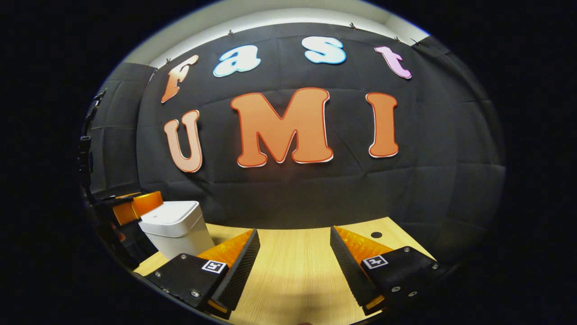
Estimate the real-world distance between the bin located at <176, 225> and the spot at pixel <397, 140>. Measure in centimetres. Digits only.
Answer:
87.9
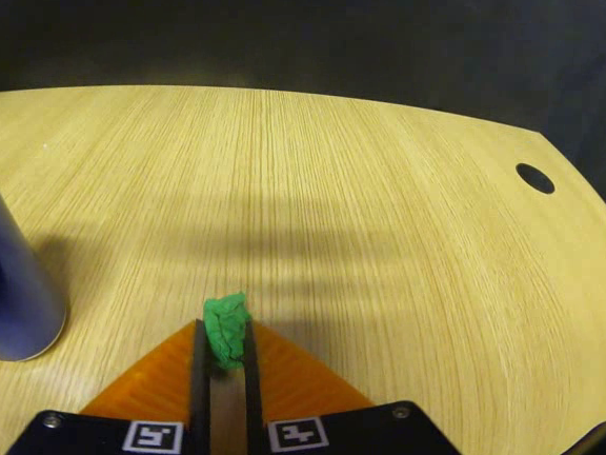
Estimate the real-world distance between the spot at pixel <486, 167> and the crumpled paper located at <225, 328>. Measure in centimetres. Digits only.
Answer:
33.5
